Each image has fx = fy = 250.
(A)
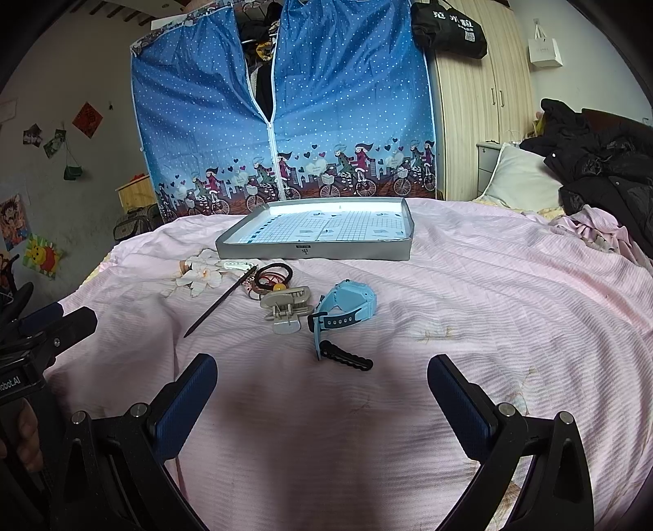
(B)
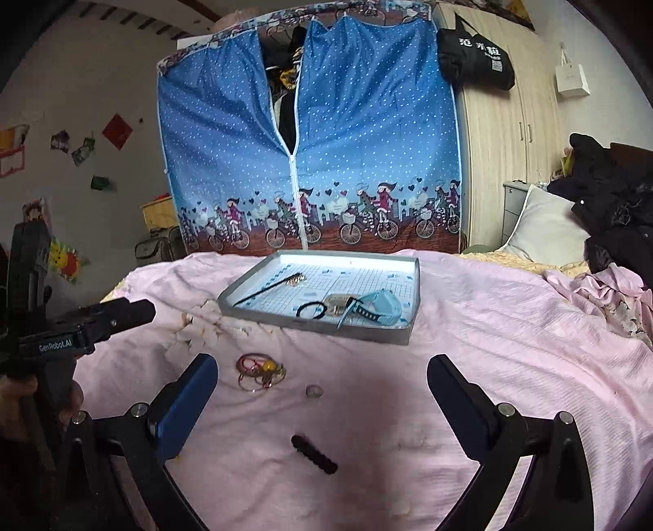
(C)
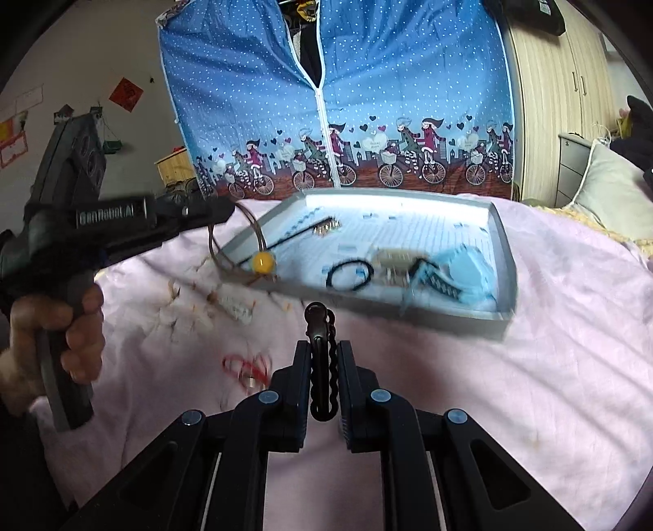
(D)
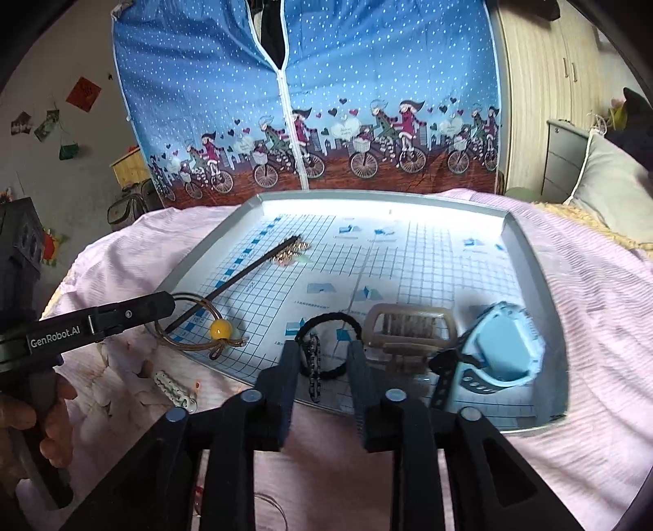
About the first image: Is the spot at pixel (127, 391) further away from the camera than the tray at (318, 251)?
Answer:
no
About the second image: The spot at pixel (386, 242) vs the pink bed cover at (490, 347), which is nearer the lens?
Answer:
Should be the pink bed cover at (490, 347).
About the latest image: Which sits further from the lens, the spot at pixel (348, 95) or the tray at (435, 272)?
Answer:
The spot at pixel (348, 95).
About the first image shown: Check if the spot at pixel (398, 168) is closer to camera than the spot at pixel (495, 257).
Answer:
no
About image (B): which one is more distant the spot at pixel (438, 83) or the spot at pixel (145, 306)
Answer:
The farther one is the spot at pixel (438, 83).
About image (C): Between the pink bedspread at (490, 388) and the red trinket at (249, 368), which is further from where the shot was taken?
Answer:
That would be the red trinket.
